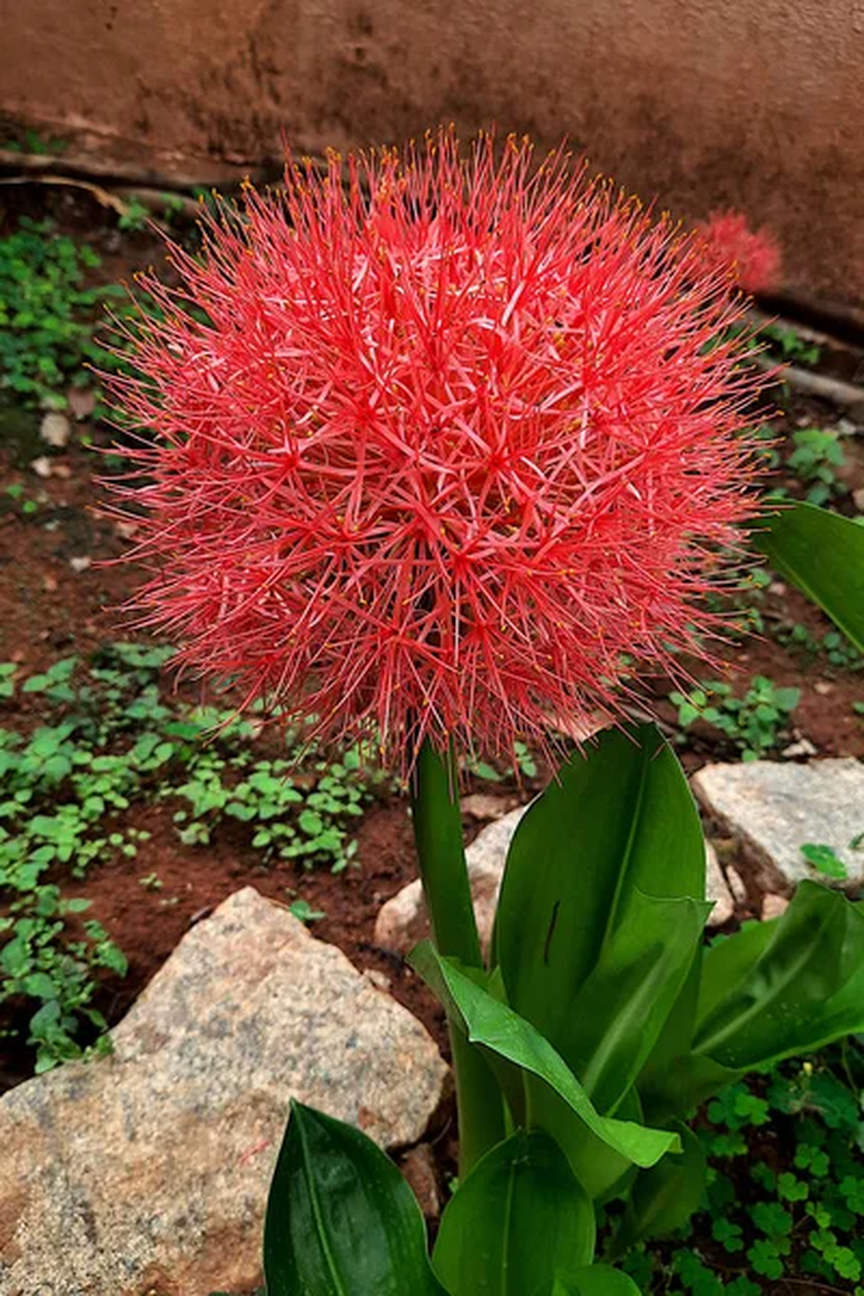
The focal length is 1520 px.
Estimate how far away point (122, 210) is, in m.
0.94
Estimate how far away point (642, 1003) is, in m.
0.41
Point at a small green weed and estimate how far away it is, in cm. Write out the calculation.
Pixel: (741, 713)
Edges: (670, 700), (787, 720)
Span in the image = sqrt((787 - 670)**2 + (720 - 700)**2) = 119 px
Physical span ~ 5.6 cm
Distance from the camera = focal length * physical span / span in the image = 1520 * 5.6 / 119 = 71.5 cm
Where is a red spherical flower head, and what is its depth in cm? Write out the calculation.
Pixel: (437, 446)
Edges: (135, 554), (739, 342)
Span in the image = sqrt((739 - 135)**2 + (554 - 342)**2) = 640 px
Physical span ~ 16.5 cm
Distance from the camera = focal length * physical span / span in the image = 1520 * 16.5 / 640 = 39.2 cm
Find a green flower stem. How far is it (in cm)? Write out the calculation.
Pixel: (452, 940)
Edges: (426, 741), (469, 1169)
Span in the image = sqrt((469 - 426)**2 + (1169 - 741)**2) = 430 px
Physical span ~ 12.3 cm
Distance from the camera = focal length * physical span / span in the image = 1520 * 12.3 / 430 = 43.5 cm
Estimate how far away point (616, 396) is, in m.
0.39
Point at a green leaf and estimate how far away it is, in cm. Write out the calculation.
Pixel: (592, 878)
Edges: (532, 1020), (653, 731)
Span in the image = sqrt((653 - 532)**2 + (1020 - 731)**2) = 313 px
Physical span ~ 9.6 cm
Distance from the camera = focal length * physical span / span in the image = 1520 * 9.6 / 313 = 46.6 cm
